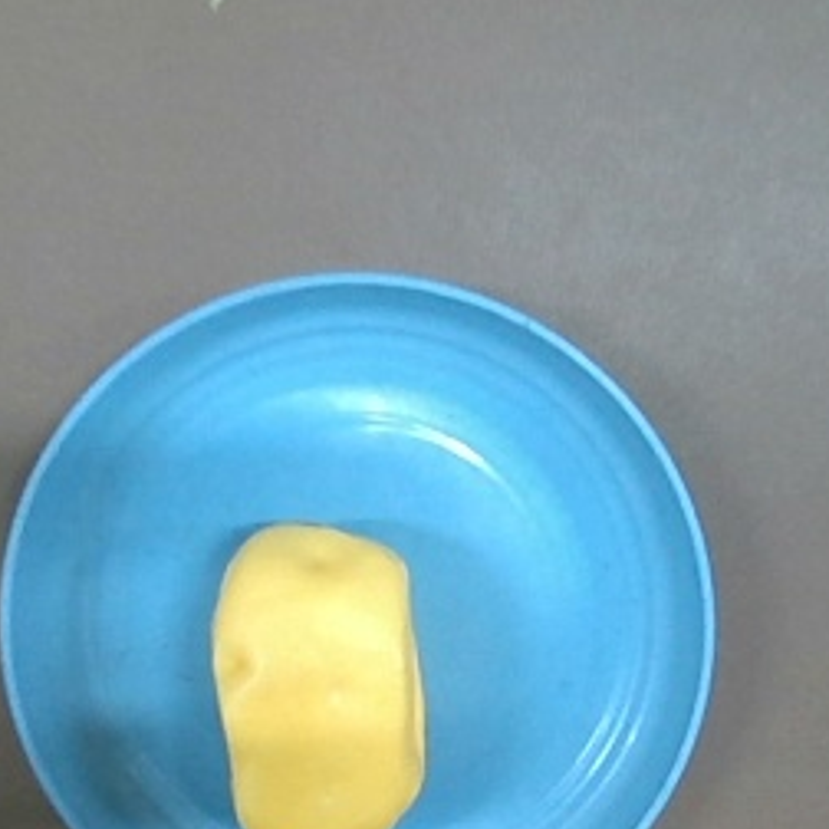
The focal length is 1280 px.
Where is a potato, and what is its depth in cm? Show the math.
Pixel: (320, 685)
Opposite edges: (218, 704), (420, 680)
Apparent span = √((420 − 218)² + (704 − 680)²) = 203 px
Physical span ≈ 5.3 cm
Depth = focal length × physical span ÷ apparent span = 1280 × 5.3 ÷ 203 = 33.4 cm
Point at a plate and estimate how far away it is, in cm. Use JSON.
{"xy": [603, 580], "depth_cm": 36.2}
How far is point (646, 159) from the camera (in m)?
0.35
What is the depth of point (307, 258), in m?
0.36
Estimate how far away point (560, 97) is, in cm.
34.9
